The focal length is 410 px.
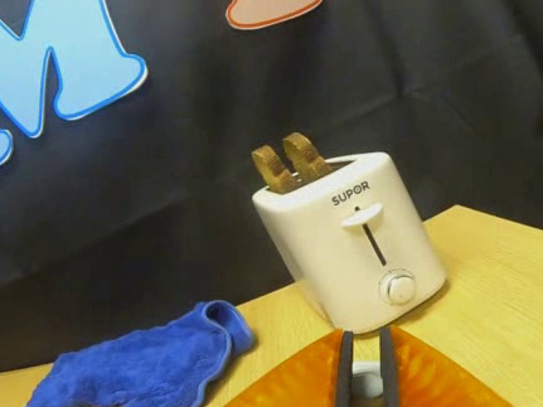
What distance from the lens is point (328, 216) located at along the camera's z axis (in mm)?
320

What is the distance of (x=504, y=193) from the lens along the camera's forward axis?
522 mm

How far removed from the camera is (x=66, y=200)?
52.2 cm

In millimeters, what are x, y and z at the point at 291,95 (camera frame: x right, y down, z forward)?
(27, -180, 570)

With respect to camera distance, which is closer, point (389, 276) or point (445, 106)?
point (389, 276)

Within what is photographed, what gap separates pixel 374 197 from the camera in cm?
32.3

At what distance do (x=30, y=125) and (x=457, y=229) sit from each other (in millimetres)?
613

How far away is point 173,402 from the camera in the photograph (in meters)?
0.340

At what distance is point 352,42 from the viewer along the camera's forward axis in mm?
573

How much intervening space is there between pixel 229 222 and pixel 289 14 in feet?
1.206

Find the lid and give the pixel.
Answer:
(365, 384)

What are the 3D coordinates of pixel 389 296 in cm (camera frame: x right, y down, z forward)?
(9.8, 9.3, 32.5)

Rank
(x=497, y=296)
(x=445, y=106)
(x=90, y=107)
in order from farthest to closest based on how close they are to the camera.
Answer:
(x=445, y=106)
(x=90, y=107)
(x=497, y=296)

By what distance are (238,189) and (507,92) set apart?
0.409 metres

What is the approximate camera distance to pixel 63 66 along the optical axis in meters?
0.495

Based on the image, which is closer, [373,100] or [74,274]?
[74,274]

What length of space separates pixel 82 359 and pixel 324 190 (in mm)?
451

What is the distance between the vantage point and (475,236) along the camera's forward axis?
0.430m
